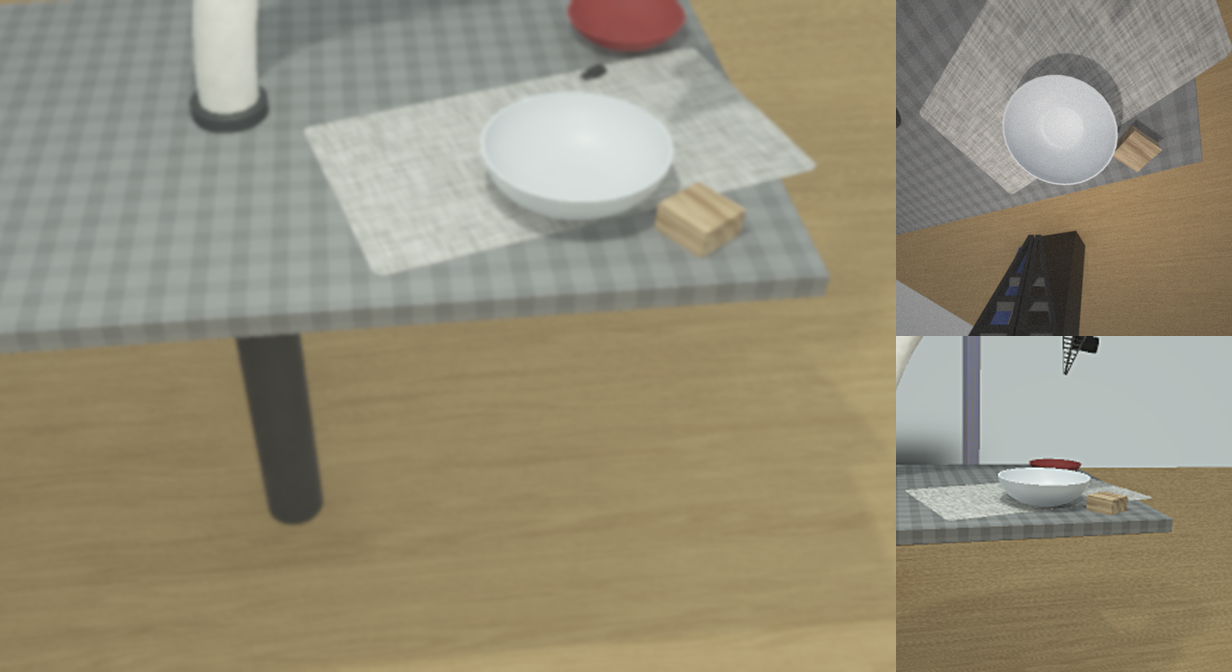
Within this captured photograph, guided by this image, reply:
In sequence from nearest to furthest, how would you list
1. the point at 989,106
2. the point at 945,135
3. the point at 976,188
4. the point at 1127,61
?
the point at 1127,61, the point at 989,106, the point at 945,135, the point at 976,188

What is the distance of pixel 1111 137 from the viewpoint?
0.300m

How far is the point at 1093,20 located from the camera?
0.825 ft

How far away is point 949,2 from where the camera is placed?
10.55 inches

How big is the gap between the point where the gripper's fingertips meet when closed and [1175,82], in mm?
311

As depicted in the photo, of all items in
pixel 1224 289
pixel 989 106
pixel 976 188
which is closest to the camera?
pixel 989 106

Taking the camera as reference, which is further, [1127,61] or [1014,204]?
[1014,204]

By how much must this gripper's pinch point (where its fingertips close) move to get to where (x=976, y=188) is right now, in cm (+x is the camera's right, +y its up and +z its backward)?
(-22.5, -1.5, -38.4)

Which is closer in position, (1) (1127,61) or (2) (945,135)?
(1) (1127,61)

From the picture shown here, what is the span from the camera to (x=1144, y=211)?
1.395 meters

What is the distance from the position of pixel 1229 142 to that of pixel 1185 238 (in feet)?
2.894

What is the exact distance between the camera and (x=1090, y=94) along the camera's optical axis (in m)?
0.278

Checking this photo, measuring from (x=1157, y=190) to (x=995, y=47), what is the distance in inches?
51.09

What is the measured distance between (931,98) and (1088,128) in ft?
1.065

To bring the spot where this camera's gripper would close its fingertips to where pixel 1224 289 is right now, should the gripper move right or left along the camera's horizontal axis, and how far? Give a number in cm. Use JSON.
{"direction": "right", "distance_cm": 164.4}

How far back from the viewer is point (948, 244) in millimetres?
2231

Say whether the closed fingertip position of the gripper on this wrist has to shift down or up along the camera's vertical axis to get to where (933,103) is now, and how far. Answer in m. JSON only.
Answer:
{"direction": "up", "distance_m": 0.174}

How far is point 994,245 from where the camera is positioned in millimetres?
2063

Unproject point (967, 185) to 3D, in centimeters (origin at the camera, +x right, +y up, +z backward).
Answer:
(-26.6, -4.7, -48.6)

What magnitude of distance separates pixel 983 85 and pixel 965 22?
0.091 m

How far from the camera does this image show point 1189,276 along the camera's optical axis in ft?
5.806

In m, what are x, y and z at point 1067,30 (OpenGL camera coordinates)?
(0.006, 0.204, -0.263)

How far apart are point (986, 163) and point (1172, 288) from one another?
7.993 feet

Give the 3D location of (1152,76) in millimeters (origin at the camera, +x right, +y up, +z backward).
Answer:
(139, 144, -276)

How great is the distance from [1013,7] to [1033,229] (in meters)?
1.746

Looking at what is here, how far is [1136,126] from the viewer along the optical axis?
12.73 inches
